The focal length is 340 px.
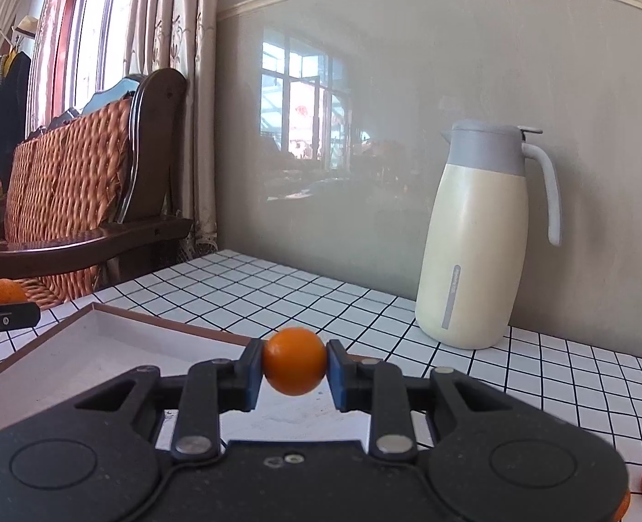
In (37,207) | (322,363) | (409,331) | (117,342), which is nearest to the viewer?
(322,363)

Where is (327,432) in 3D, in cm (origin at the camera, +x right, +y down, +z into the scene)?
(0.7, 14.5, 26.5)

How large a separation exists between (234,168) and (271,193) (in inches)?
4.65

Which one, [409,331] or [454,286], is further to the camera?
[409,331]

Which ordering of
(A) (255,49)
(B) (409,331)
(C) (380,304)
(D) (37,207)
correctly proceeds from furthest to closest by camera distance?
1. (D) (37,207)
2. (A) (255,49)
3. (C) (380,304)
4. (B) (409,331)

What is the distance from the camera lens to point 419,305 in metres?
0.45

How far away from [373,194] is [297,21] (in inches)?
15.17

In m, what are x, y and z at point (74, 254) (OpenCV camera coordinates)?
(-0.422, -0.014, 0.479)

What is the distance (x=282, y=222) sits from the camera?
692mm

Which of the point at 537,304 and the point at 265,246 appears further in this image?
the point at 265,246

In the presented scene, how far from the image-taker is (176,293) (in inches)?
19.91

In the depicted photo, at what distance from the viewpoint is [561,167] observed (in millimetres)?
403

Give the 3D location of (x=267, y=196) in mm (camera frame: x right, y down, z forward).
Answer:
(-110, -135, 699)

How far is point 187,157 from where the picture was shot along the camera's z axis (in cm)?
70.6

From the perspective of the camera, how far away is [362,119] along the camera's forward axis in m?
0.56

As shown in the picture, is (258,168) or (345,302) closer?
(345,302)

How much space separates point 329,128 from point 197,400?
0.59 meters

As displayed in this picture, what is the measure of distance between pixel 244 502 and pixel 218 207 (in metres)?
0.79

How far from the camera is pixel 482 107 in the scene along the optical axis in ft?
1.47

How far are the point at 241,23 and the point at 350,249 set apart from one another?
564 millimetres

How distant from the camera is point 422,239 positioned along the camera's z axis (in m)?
0.55

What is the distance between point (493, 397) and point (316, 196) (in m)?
0.59

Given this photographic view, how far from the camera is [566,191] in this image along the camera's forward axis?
1.335ft
